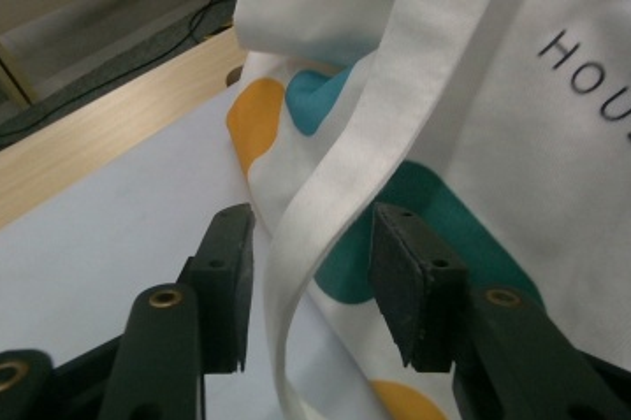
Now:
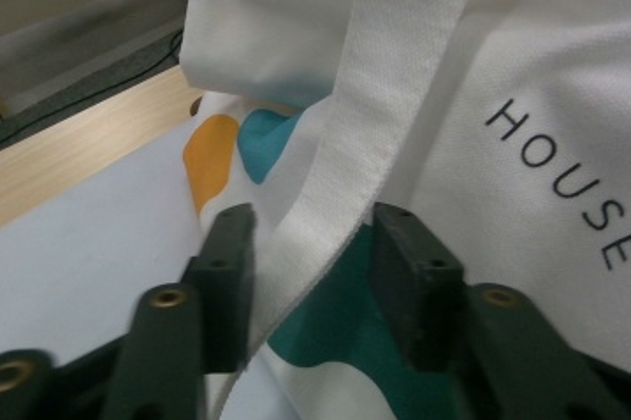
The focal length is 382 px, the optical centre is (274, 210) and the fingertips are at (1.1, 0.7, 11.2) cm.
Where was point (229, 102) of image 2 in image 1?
[273, 66]
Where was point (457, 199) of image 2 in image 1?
[508, 128]
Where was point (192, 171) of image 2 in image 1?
[236, 134]
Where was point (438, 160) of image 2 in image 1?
[490, 93]
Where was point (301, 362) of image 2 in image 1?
[350, 299]
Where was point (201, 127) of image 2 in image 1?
[244, 92]
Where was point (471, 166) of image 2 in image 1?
[523, 95]
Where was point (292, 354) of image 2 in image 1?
[341, 291]
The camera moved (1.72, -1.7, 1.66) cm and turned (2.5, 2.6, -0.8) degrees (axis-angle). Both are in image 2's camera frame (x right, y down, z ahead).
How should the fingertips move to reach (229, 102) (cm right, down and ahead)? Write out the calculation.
Match in image 1: (273, 66)
Lens distortion: small
Corrected for the turn = (273, 66) rotated by (-2.5, -2.6, 0.8) degrees = (258, 84)
Disparity in x = 258 − 229 = 29 px
Pixels from centre = 258 − 274 = -16 px
Depth = (focal length × move right − pixels from centre × move ahead) ÷ disparity = (382 × 1.72 − (-16) × 1.66) ÷ 29 = (657.04 − (-26.56)) ÷ 29 = 683.6 ÷ 29 = 23.6 cm
Right of the camera = (x − centre x) × depth ÷ focal length = (229 − 274) × 23.6 ÷ 382 = -2.8 cm
Down from the camera = (y − centre y) × depth ÷ focal length = (102 − 210) × 23.6 ÷ 382 = -6.7 cm
From the fingertips = (right, down, depth) − fingertips = (-2.8, -6.7, 23.6) − (1.1, 0.7, 11.2) = (-3.9, -7.4, 12.4) cm
Between the fingers? no
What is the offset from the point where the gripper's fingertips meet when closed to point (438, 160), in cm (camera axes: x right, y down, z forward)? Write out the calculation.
Match in image 1: (490, 93)
Lens distortion: small
Corrected for the turn = (490, 93) rotated by (-2.5, -2.6, 0.8) degrees = (467, 116)
Disparity in y = 116 − 160 = -44 px
Pixels from centre = 116 − 210 = -94 px
Depth = (focal length × move down − pixels from centre × move ahead) ÷ disparity = (382 × (-1.7) − (-94) × 1.66) ÷ (-44) = (-649.4 − (-156.04)) ÷ (-44) = -493.36 ÷ (-44) = 11.2 cm
Right of the camera = (x − centre x) × depth ÷ focal length = (438 − 274) × 11.2 ÷ 382 = 4.8 cm
Down from the camera = (y − centre y) × depth ÷ focal length = (160 − 210) × 11.2 ÷ 382 = -1.5 cm
From the fingertips = (right, down, depth) − fingertips = (4.8, -1.5, 11.2) − (1.1, 0.7, 11.2) = (3.7, -2.2, 0.0) cm
Between the fingers? no
